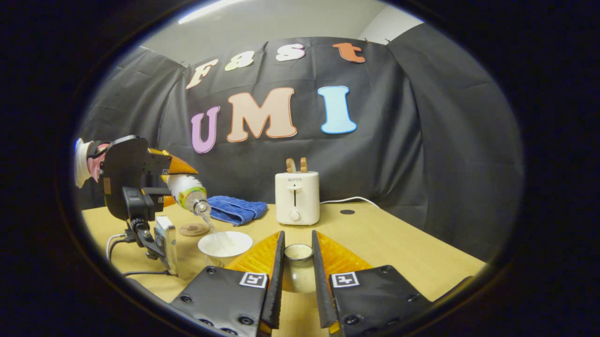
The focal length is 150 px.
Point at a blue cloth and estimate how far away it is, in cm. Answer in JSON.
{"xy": [232, 209], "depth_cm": 48.9}
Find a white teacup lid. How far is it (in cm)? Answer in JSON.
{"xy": [298, 271], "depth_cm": 9.9}
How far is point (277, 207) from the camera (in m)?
0.46
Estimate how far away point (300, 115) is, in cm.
75.3
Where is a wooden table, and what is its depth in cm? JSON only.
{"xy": [398, 247], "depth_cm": 23.3}
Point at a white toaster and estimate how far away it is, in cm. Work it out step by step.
Location: (296, 196)
Opposite edges: (275, 199), (319, 198)
Size in pixels = √((319 - 275)² + (199 - 198)²) = 44 px
Actual size ≈ 13.6 cm
Distance = focal length × actual size / size in pixels = 150 × 13.6 / 44 = 46.4 cm
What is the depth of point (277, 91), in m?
0.76
